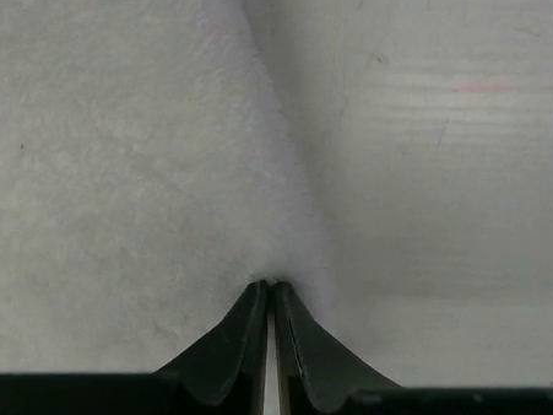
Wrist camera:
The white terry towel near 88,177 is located 0.065 m from the end effector's fingertips.
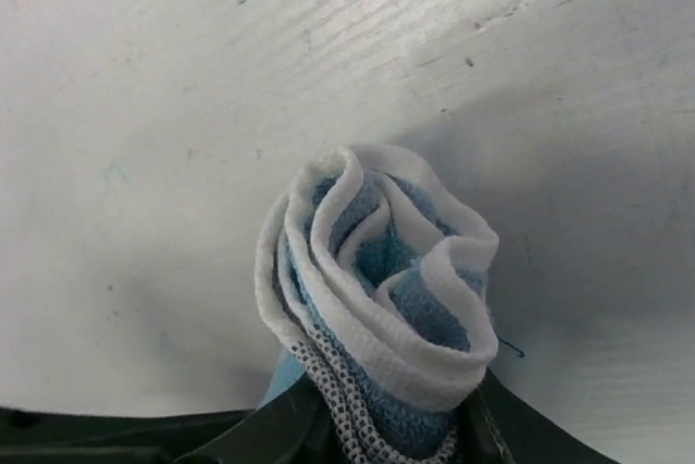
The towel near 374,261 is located 0.032 m from the end effector's fingertips.
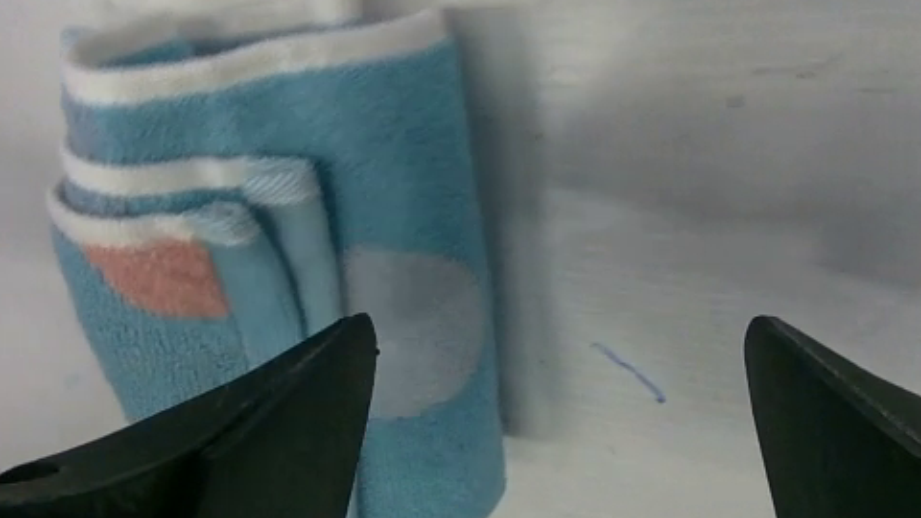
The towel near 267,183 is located 0.064 m from the end effector's fingertips.
